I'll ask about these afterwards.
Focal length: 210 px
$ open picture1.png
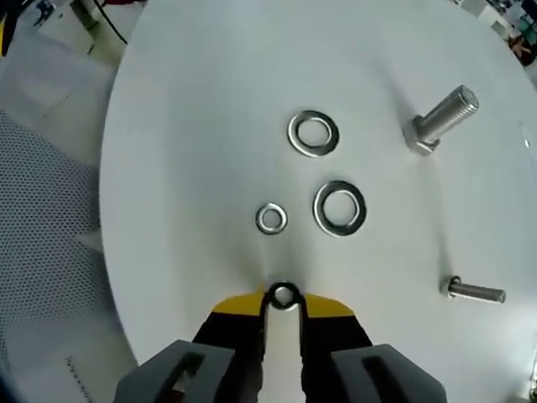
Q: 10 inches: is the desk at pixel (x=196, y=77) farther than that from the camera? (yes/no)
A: No.
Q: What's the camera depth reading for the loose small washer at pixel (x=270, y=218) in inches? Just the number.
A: 5.1
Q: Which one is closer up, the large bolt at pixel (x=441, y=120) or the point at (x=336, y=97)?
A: large bolt at pixel (x=441, y=120)
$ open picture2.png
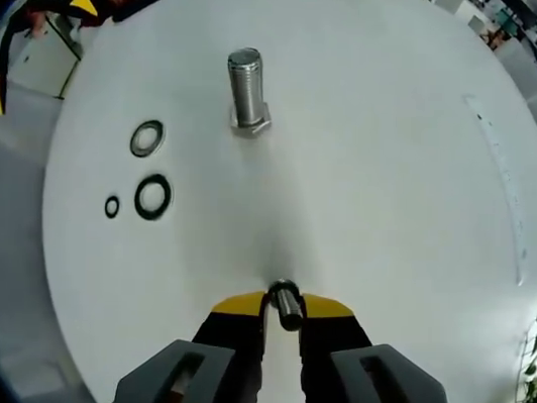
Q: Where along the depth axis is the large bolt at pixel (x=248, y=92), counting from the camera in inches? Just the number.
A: 4.5
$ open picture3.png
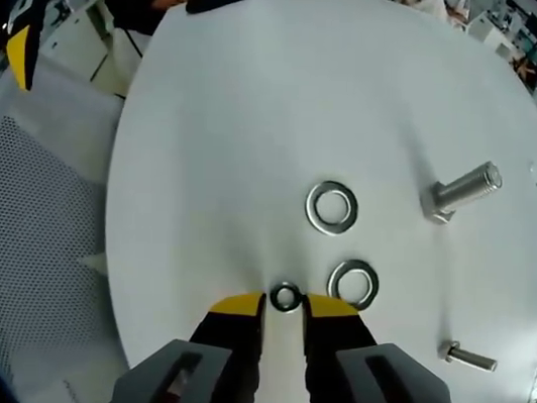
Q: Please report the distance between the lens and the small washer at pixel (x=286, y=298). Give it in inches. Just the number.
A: 4.7
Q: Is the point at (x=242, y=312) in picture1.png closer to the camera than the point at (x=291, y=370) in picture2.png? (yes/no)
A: Yes.
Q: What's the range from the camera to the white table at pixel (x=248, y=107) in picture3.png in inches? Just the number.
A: 6.3
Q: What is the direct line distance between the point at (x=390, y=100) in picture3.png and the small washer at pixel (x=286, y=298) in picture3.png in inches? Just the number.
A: 7.4
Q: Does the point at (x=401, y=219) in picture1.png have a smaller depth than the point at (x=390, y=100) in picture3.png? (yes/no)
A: Yes.
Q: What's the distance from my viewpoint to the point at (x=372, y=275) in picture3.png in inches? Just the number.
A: 4.7
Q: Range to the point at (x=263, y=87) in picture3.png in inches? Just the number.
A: 6.5
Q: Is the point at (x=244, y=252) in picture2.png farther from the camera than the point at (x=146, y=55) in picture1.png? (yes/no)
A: No.
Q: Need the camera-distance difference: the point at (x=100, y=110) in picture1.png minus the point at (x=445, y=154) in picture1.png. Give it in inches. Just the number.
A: 0.8
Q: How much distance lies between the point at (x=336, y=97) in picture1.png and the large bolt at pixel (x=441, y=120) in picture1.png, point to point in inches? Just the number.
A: 3.2
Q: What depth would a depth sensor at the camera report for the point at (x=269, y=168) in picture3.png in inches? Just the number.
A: 5.7
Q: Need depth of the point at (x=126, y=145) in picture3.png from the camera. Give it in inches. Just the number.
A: 6.2
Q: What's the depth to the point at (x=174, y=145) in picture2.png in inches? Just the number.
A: 6.1
